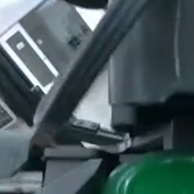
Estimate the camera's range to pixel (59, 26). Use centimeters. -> Looks like 524.0 centimeters.
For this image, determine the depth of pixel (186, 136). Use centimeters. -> Somewhere near 11.7 centimeters.
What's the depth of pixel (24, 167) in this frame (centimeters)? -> It's 13.2 centimeters away.
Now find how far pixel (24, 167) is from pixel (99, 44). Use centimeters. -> I'd say 6.3 centimeters.
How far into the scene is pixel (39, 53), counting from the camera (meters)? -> Pixel (39, 53) sits about 5.275 meters away.
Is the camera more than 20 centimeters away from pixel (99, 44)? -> No.
